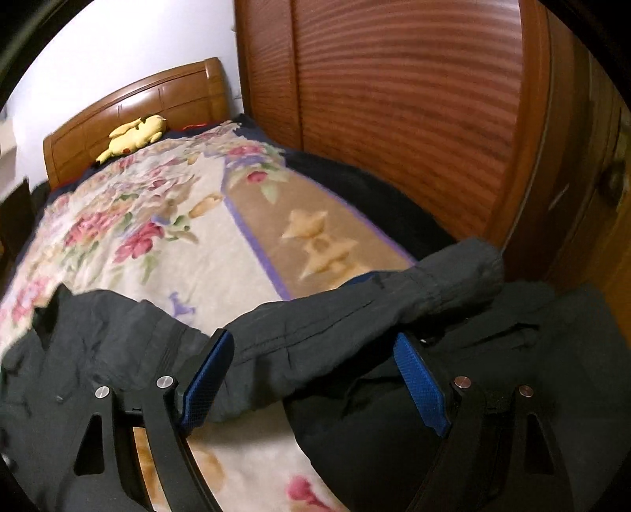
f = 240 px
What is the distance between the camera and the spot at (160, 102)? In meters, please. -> approximately 1.289 m
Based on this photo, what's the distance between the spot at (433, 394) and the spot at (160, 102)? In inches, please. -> approximately 85.2 in
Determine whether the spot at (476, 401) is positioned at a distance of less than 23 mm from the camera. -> no
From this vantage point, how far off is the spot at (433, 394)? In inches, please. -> approximately 2.6 in
